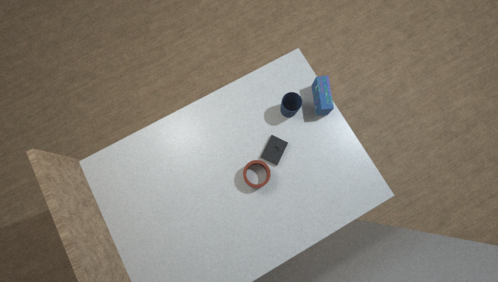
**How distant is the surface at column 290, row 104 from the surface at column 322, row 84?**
roughly 139 millimeters

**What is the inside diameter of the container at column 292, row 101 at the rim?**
roughly 71 millimeters

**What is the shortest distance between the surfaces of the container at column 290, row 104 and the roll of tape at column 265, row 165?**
roughly 198 millimeters

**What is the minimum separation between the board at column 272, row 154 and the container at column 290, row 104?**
roughly 89 millimeters

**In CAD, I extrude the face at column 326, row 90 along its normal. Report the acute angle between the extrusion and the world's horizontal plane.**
roughly 90 degrees

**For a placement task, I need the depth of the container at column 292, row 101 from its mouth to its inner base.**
roughly 87 millimeters

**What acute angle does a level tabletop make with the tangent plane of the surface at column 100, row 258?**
roughly 90 degrees

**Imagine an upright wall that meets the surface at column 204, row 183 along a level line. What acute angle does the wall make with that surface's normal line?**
roughly 0 degrees

